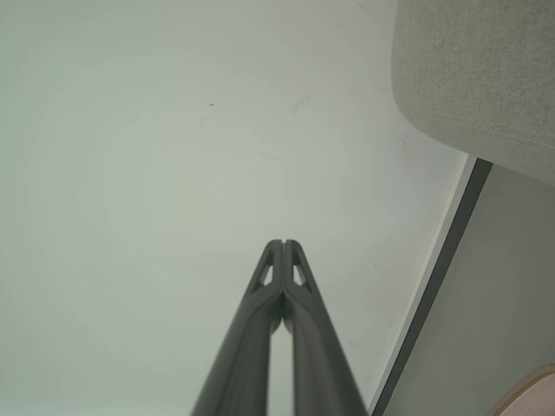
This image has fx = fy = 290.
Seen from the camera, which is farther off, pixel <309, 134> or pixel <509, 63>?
Pixel <309, 134>.
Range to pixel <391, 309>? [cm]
About 74.3 centimetres.
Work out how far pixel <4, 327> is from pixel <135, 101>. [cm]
About 71.9 centimetres.
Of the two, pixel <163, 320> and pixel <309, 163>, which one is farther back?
Pixel <163, 320>.
